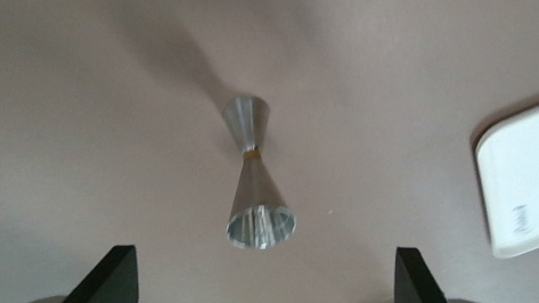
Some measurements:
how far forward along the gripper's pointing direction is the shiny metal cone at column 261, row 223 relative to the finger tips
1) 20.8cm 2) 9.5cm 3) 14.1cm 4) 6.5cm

3

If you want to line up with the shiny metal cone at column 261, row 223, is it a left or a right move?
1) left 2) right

1

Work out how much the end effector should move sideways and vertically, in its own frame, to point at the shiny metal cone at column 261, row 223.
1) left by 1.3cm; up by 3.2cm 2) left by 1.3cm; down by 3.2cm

2

